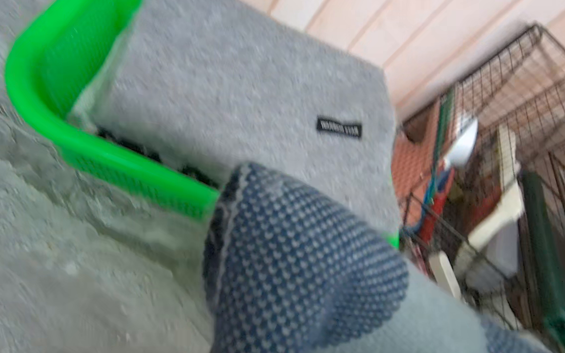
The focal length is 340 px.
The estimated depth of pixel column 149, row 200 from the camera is 32.1 cm.
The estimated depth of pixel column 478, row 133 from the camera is 61.1 cm.
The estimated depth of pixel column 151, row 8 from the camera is 28.5 cm.
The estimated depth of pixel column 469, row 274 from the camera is 49.2 cm.
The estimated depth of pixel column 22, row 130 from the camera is 28.5 cm.
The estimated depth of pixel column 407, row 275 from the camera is 9.2 cm.
